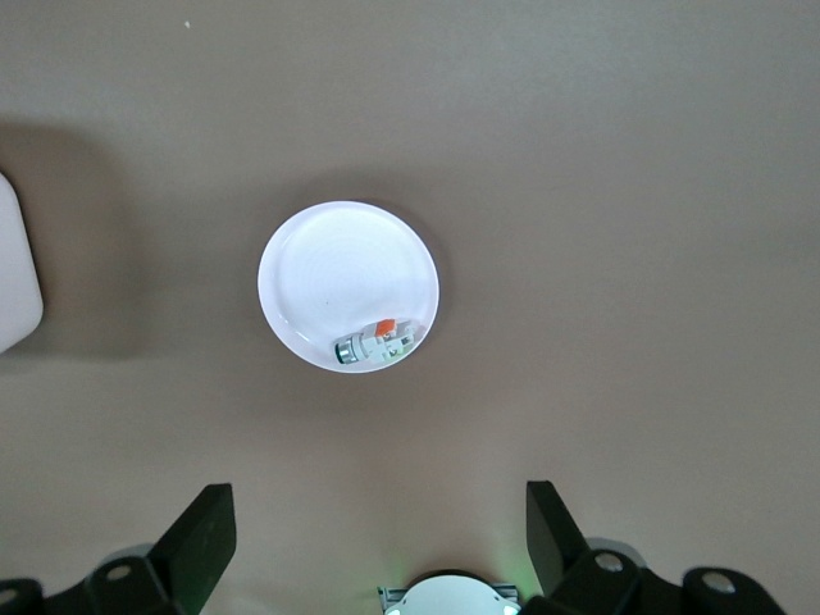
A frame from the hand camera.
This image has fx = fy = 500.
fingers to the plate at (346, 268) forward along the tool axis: 35 cm
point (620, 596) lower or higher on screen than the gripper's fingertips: lower
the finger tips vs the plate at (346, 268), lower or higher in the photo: lower
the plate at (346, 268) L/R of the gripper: left
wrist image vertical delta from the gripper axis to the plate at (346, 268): up by 6 cm
